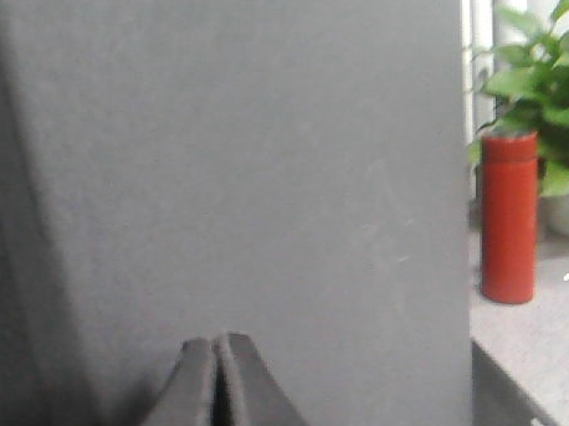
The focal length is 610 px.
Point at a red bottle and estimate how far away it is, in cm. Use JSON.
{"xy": [508, 216], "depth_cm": 72.4}
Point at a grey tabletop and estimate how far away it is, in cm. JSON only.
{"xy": [537, 358], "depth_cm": 64.4}
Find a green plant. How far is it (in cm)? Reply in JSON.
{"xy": [555, 85], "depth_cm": 83.7}
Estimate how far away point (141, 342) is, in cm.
13.6
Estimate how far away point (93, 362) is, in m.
0.12
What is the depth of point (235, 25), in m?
0.15
